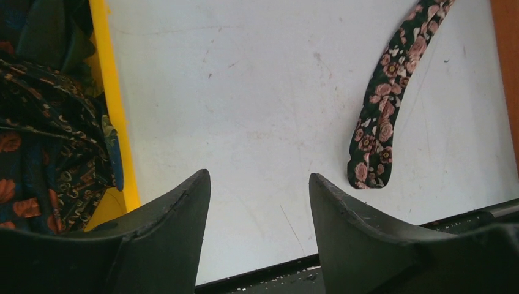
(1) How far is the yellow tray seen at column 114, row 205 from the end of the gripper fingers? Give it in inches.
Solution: My estimate: 8.2 in.
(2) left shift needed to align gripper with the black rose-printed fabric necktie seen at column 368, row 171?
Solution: No.
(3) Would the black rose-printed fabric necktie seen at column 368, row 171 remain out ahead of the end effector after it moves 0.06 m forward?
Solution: Yes.
